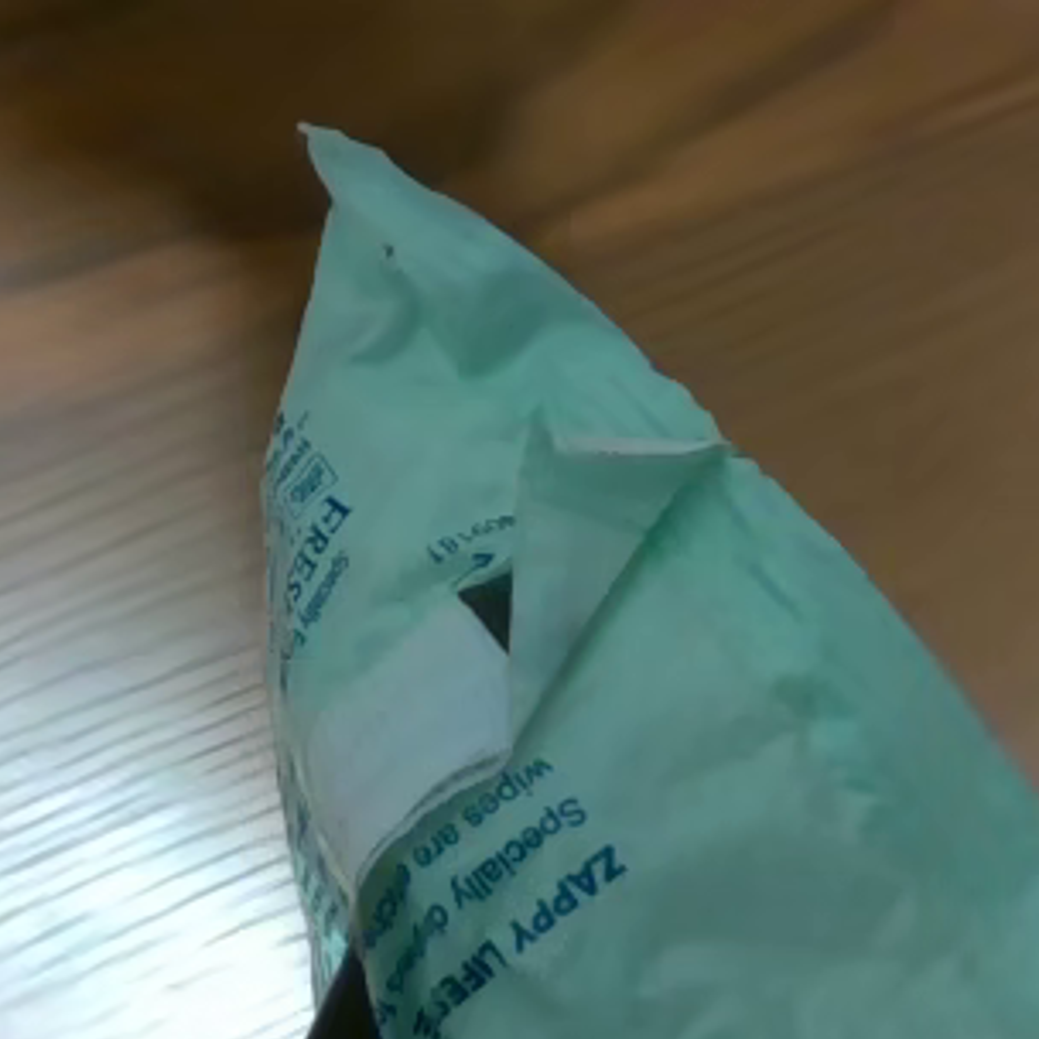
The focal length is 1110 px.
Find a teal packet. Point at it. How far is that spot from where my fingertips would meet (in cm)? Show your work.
Where the fingertips would meet: pixel (445, 1017), depth ≈ 9.5 cm
Teal packet: pixel (698, 873), depth ≈ 6.9 cm
Forward = object depth − fingertip depth = 6.9 − 9.5 = -2.6 cm
Right of the fingertips ≈ 1.6 cm
Down from the fingertips ≈ -1.9 cm
Total distance = √(forward² + right² + down²) = √((-2.6)² + 1.6² + (-1.9)²) = 3.6 cm
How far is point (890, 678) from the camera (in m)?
0.078
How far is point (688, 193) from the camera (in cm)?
18.3
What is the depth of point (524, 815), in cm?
7.1
